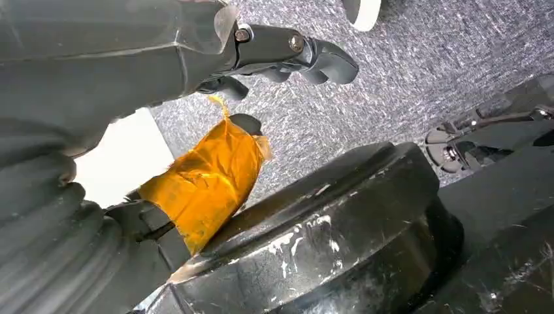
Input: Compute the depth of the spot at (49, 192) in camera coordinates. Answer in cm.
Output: Approximately 6.2 cm.
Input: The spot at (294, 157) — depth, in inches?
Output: Approximately 18.8 in.
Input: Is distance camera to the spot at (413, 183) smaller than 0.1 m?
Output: Yes.
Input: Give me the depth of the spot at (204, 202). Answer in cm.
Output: Approximately 8.6 cm.
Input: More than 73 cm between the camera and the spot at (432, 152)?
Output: No.
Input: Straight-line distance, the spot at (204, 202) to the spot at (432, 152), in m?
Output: Approximately 0.289 m.
